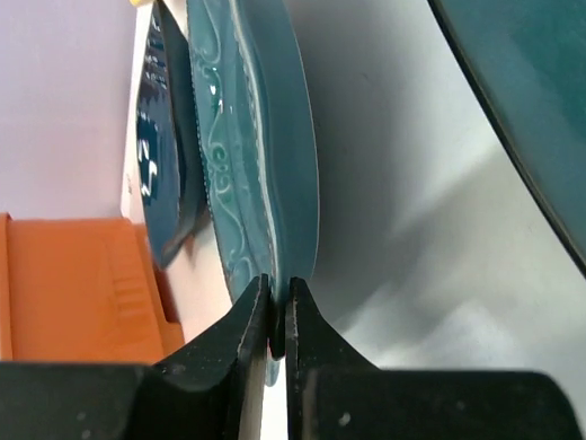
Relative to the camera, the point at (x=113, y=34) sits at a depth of 54.3 centimeters.
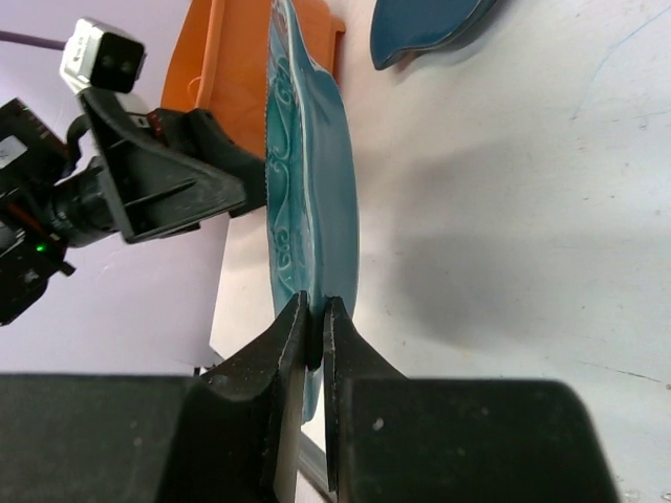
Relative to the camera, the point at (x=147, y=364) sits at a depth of 80.6 centimeters.
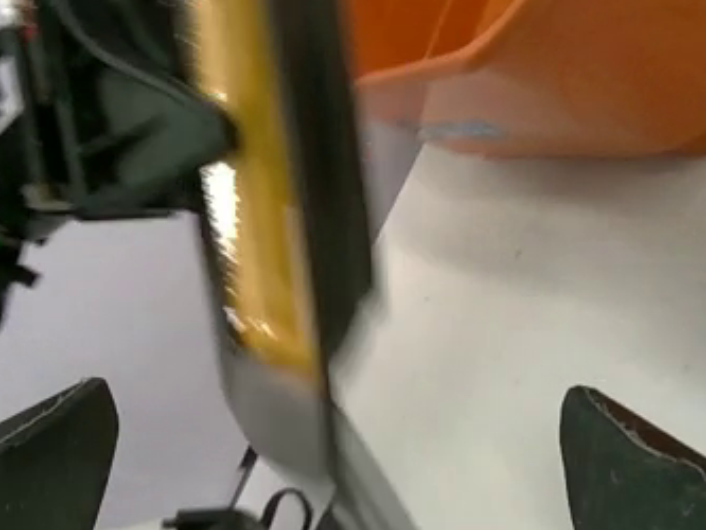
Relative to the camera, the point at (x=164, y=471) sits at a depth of 89.5 centimeters.
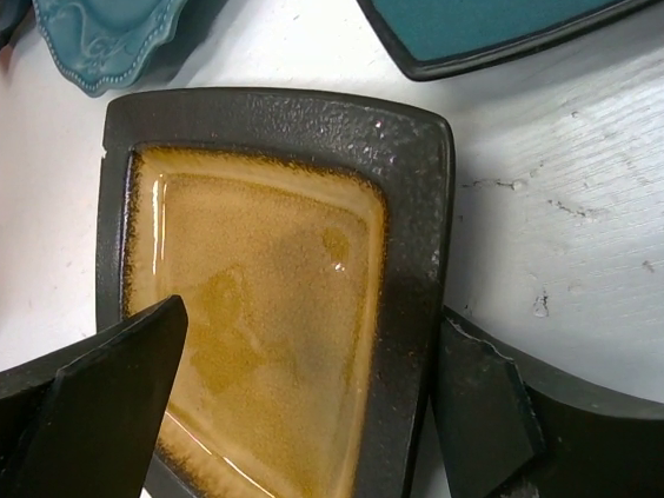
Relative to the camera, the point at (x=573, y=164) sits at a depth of 11.9 centimeters.
